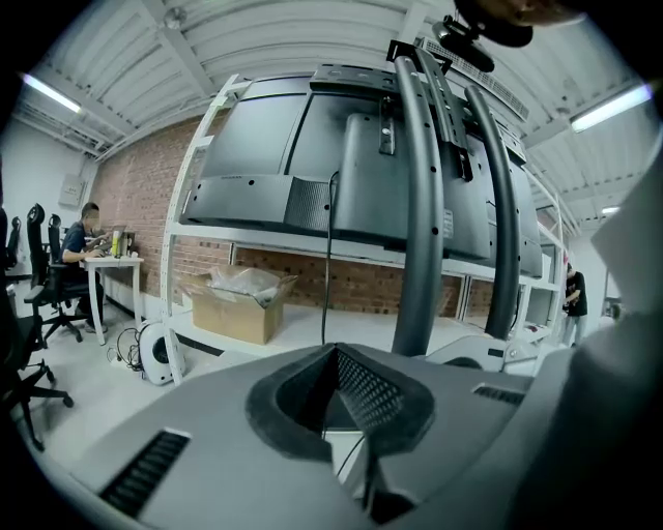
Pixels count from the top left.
Not the pixel distance, the real one: how far is the surface at (319, 196) from the surface at (407, 351) in metres? A rough figure will do.
0.29
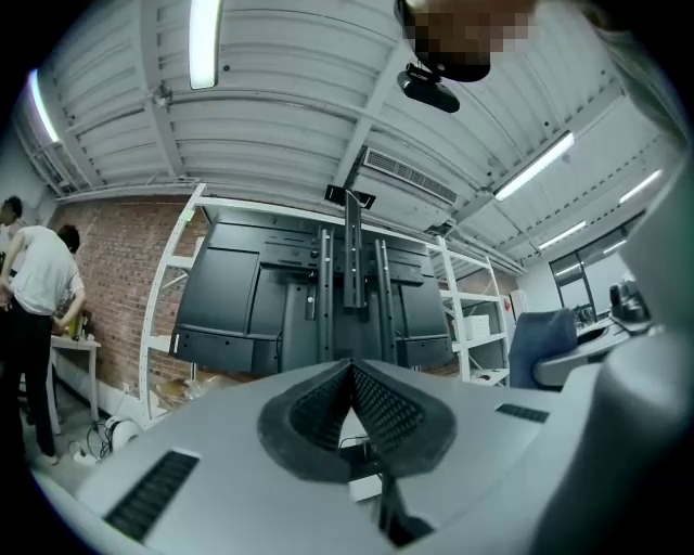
Not the pixel distance, the real one: how far is the surface at (322, 197) from the surface at (445, 179) in metres? A rough figure will do.
1.58
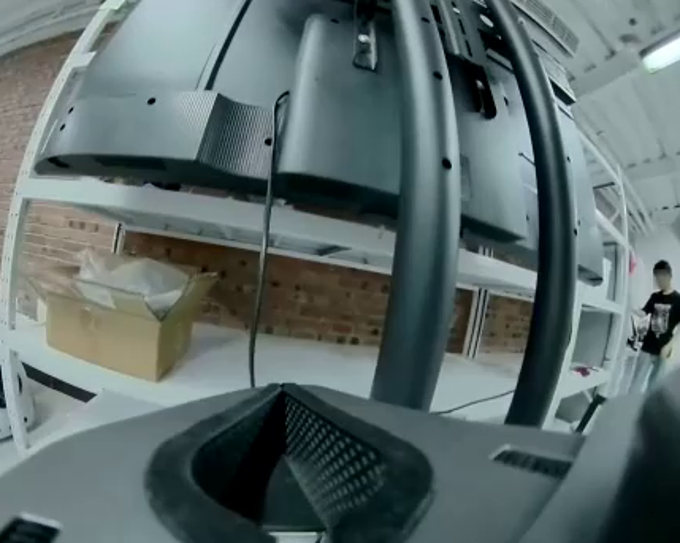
Not the pixel distance, the real one: how far is the surface at (468, 231) from the surface at (368, 323) in metres? A rough figure will do.
1.02
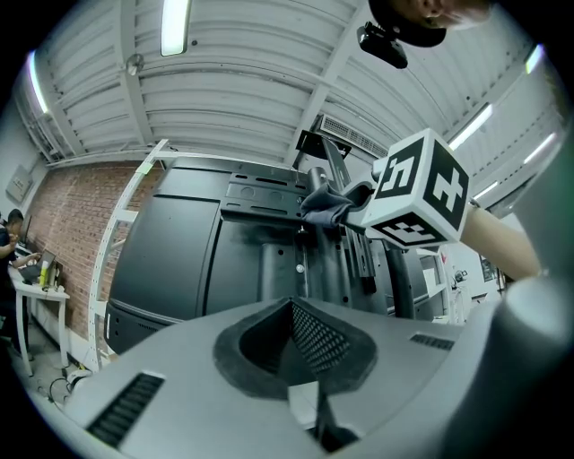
Not the pixel distance, the real one: how far is the surface at (304, 198) from the surface at (239, 287) in metres? A rough figure will do.
0.26
